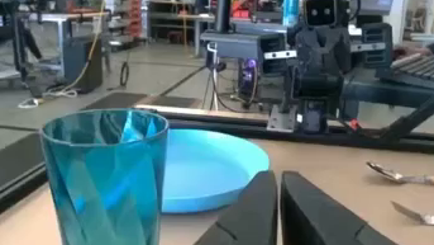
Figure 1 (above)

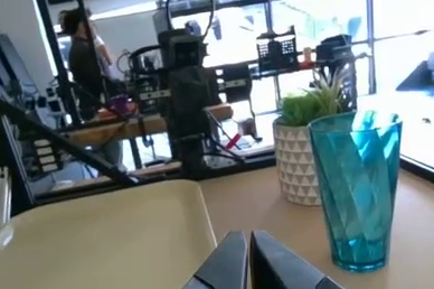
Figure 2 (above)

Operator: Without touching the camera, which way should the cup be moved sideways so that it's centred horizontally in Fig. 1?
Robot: right
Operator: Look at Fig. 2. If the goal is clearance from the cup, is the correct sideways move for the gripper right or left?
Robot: left
